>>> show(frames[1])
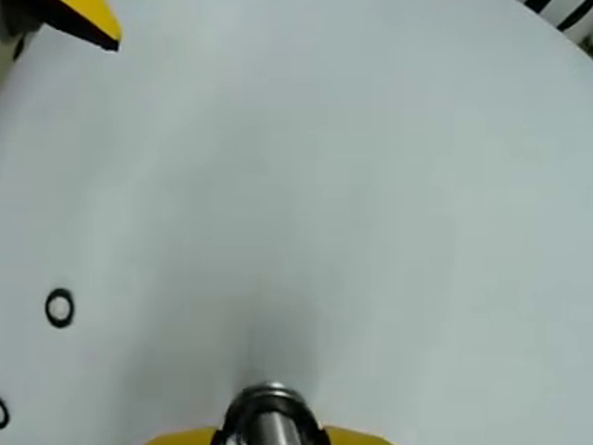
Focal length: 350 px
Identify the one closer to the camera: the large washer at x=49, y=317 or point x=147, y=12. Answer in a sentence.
Out of the large washer at x=49, y=317 and point x=147, y=12, closest to the camera is the large washer at x=49, y=317.

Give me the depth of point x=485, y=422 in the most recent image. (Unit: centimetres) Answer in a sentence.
The photo places point x=485, y=422 in the most recent image at a depth of 15.0 cm.

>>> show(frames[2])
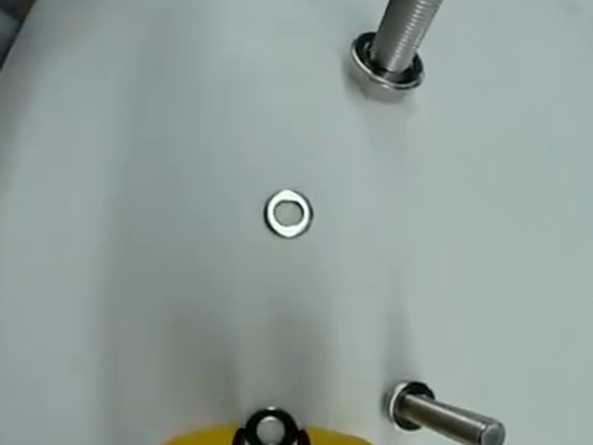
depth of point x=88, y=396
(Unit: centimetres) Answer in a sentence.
Looking through the camera, point x=88, y=396 is about 10.7 cm away.

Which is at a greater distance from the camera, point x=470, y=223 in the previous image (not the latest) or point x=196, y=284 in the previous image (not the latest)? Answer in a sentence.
Between point x=196, y=284 in the previous image (not the latest) and point x=470, y=223 in the previous image (not the latest), the one that lies farther from the camera is point x=470, y=223 in the previous image (not the latest).

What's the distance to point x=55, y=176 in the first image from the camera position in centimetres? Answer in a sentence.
Point x=55, y=176 in the first image sits 15.2 cm from the camera.

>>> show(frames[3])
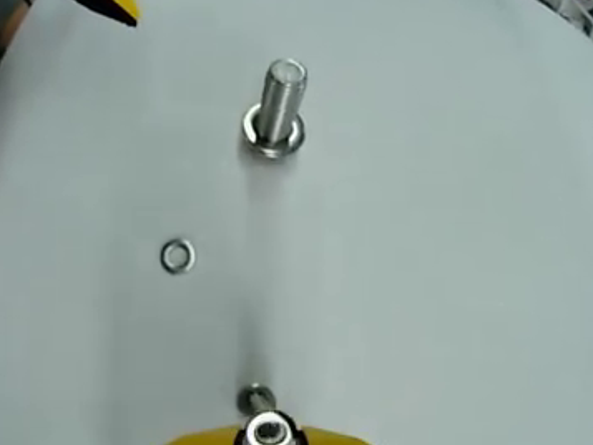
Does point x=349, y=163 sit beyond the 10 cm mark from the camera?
Yes.

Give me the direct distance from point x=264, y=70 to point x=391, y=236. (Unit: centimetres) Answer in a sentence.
Point x=264, y=70 and point x=391, y=236 are 14.1 cm apart.

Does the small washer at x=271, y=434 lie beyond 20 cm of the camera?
No.

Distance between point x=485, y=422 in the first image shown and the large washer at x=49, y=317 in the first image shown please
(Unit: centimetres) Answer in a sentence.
The estimated distance from the large washer at x=49, y=317 in the first image shown to point x=485, y=422 in the first image shown is 23.5 cm.

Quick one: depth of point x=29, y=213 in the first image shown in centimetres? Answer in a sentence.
Point x=29, y=213 in the first image shown sits 14.5 cm from the camera.

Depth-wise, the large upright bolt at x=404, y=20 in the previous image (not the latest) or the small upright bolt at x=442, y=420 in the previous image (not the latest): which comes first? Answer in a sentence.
For the large upright bolt at x=404, y=20 in the previous image (not the latest) versus the small upright bolt at x=442, y=420 in the previous image (not the latest), closer to the camera is the small upright bolt.

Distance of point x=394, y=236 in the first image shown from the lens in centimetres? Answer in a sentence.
Point x=394, y=236 in the first image shown sits 16.7 cm from the camera.

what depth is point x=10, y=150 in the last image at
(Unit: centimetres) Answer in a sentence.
From the lens, point x=10, y=150 in the last image is about 18.1 cm away.

